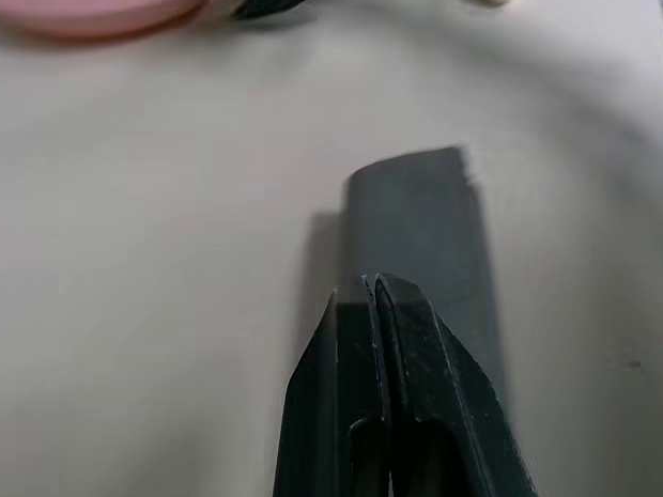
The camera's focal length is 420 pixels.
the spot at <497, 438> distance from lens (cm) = 5.6
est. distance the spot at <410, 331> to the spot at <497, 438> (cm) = 2.0
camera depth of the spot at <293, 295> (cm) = 18.7
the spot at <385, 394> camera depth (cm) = 6.1
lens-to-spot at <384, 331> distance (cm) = 7.0
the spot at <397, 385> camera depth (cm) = 6.1
